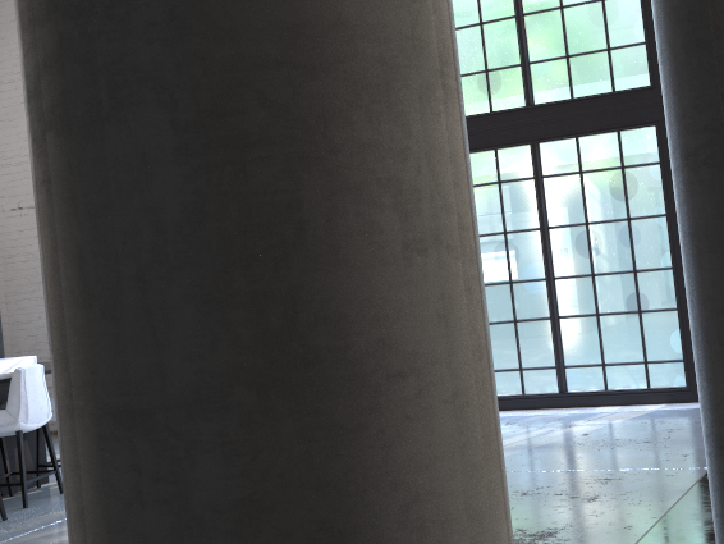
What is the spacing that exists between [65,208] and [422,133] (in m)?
0.39

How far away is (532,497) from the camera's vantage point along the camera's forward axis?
6.32m

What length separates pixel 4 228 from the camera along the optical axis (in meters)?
12.0

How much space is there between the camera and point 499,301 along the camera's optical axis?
31.5ft

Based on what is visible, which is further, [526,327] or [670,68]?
[526,327]

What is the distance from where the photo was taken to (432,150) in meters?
1.27

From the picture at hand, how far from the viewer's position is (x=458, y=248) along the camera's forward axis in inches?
51.1

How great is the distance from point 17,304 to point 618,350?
20.5ft

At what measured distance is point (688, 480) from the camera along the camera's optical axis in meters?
6.21

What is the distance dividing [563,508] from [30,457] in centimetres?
449

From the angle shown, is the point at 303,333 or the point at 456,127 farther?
the point at 456,127

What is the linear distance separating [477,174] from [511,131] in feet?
1.63

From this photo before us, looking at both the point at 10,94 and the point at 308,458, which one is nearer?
the point at 308,458

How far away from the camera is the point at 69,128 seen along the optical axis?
4.05 feet

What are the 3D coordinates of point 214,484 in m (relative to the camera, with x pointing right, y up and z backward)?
(-0.15, -0.21, -1.18)

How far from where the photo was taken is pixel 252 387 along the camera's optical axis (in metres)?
1.17

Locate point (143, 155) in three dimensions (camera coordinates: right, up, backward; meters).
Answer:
(-0.22, 0.12, -1.18)

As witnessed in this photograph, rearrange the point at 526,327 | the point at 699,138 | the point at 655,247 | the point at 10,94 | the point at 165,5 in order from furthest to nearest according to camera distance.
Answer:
the point at 10,94, the point at 526,327, the point at 655,247, the point at 699,138, the point at 165,5

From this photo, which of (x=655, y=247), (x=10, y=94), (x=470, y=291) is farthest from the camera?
(x=10, y=94)

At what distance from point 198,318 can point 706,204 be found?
3.10 m

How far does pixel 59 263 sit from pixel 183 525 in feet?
1.04

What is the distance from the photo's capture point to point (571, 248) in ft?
30.3

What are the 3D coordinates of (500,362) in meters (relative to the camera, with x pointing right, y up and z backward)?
(1.18, -0.77, -9.63)
